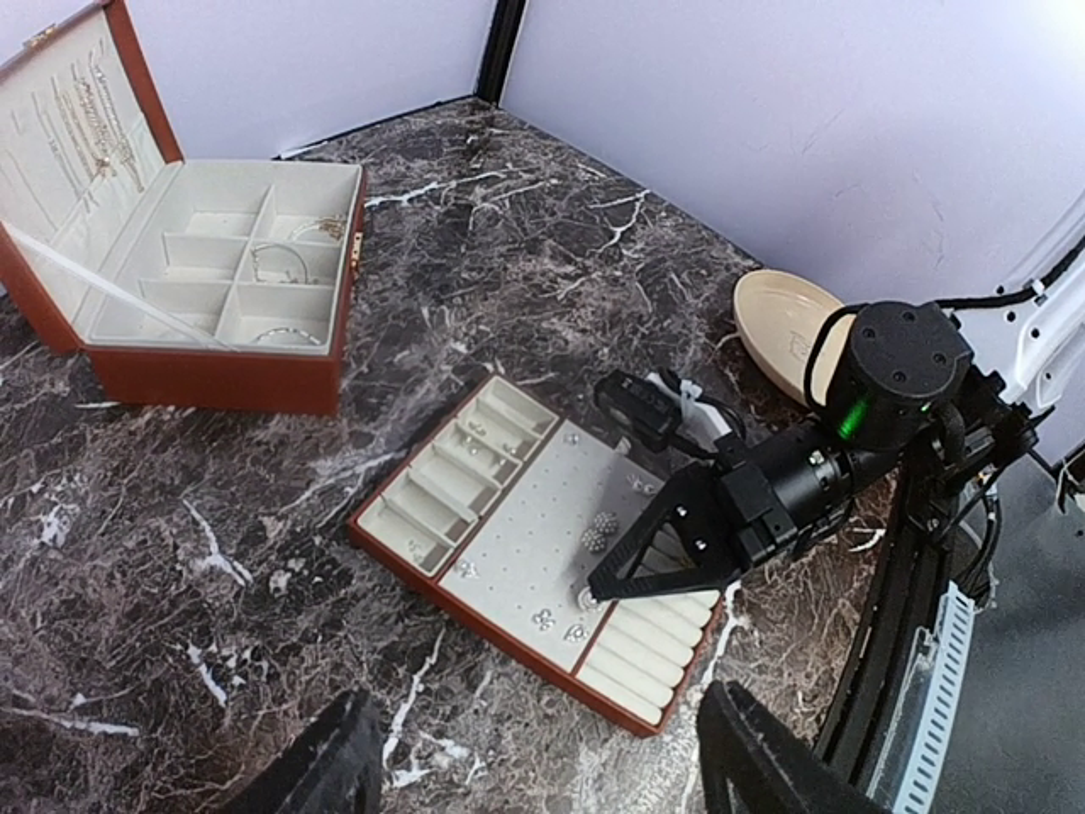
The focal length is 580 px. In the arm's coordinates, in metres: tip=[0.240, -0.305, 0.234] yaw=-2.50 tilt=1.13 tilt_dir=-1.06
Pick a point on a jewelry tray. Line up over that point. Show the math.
Jewelry tray: at (480, 518)
Going straight down, the gripper lands at: (430, 778)
Offset right in the picture ≈ 0.018 m
Offset up in the picture ≈ 0.149 m
Picture right, in the arm's axes = (cos(yaw), sin(yaw)) = (cos(-2.50), sin(-2.50)) = (-0.801, -0.598)
Picture up, in the arm's axes = (-sin(yaw), cos(yaw)) = (0.598, -0.801)
Move = offset right × picture right + offset up × picture up = 0.018 × (-0.801, -0.598) + 0.149 × (0.598, -0.801) = (0.075, -0.130) m
Goal = tip + move = (0.240, -0.305) + (0.075, -0.130) = (0.315, -0.435) m
Distance to move = √(0.075² + (-0.130)²) = 0.150 m
Lined up to begin with (within 0.02 m)? 0.150 ≥ 0.02, so no
